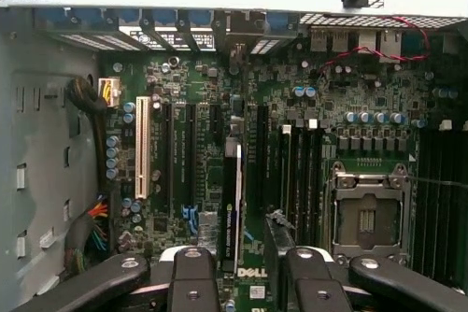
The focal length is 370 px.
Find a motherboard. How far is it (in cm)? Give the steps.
Pixel: (299, 132)
Edges: (111, 183), (426, 171)
Size in pixels = sqrt((426 - 111)^2 + (183 - 171)^2) = 315 px
Actual size ≈ 27.6 cm
Depth = focal length * actual size / size in pixels = 370 * 27.6 / 315 = 32.4 cm
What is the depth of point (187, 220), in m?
0.323
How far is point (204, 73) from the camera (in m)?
0.316
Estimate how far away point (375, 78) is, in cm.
31.7
